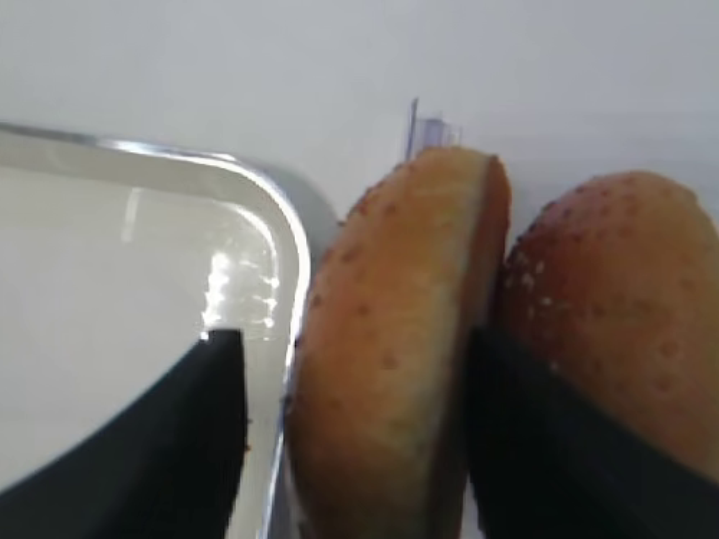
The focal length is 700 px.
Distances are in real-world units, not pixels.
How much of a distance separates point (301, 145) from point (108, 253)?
0.214ft

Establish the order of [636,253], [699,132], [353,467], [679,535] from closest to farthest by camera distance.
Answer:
[679,535], [353,467], [636,253], [699,132]

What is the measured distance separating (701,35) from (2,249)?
21.2 centimetres

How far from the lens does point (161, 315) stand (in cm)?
20.6

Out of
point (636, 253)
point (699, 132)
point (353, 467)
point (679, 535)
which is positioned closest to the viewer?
point (679, 535)

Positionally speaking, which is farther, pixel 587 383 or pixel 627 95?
pixel 627 95

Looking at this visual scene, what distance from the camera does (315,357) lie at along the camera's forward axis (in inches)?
3.92

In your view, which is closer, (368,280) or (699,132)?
(368,280)

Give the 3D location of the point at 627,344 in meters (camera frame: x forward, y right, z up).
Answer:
(0.110, 0.041, -0.011)

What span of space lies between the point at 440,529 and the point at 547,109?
13.7cm

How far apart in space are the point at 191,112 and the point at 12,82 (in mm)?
57

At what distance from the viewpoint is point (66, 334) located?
8.21 inches

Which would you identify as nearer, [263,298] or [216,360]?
[216,360]

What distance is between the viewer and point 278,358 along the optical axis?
0.203 m

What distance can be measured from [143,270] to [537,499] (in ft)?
0.506

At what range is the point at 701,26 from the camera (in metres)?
0.197

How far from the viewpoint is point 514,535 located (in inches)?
3.46

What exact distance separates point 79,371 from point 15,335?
0.074 ft

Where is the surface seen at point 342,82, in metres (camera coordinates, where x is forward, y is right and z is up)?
(0.207, -0.005, 0.056)

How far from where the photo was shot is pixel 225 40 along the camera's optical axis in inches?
8.28

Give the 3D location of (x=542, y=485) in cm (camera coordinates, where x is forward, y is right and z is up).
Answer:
(7.9, 2.0, -2.3)

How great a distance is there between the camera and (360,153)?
0.207 metres

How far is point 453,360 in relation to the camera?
9.6 cm
